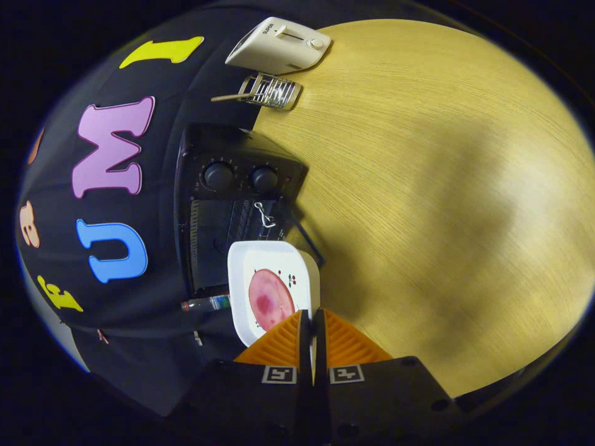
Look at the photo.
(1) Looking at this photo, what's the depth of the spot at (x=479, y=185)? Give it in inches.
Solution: I'd say 5.1in.
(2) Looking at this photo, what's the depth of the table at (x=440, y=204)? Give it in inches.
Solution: I'd say 6.6in.
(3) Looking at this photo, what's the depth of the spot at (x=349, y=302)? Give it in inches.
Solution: I'd say 11.3in.
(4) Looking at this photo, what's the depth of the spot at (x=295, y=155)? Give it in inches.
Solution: I'd say 14.0in.
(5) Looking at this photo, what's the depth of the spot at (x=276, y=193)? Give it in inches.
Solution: I'd say 12.6in.
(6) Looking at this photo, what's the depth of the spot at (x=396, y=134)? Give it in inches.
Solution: I'd say 7.7in.
